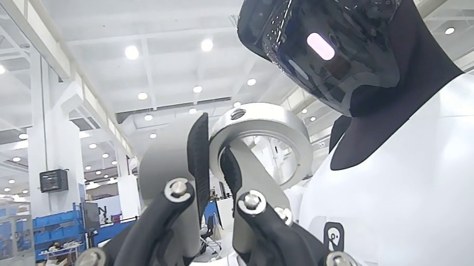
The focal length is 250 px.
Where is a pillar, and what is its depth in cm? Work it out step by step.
Pixel: (55, 146)
Edges: (27, 133), (78, 130)
Size in the image = √((78 − 27)² + (133 − 130)²) = 51 px
Physical size ≈ 125.2 cm
Distance = focal length × physical size ÷ size in the image = 250 × 125.2 ÷ 51 = 613.7 cm
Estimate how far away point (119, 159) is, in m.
8.477
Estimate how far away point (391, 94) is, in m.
0.285
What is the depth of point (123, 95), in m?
8.008
